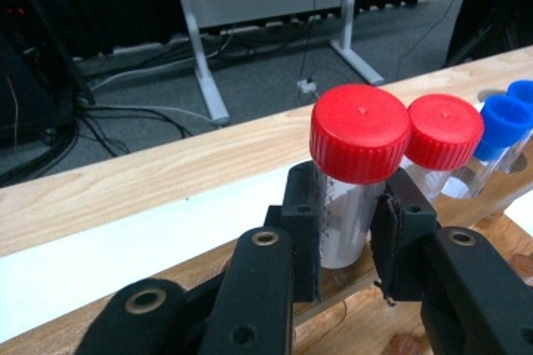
How broad is the red cap @ (x=360, y=122)? No need to be exact. Tell me briefly.
Somewhere near 2 centimetres.
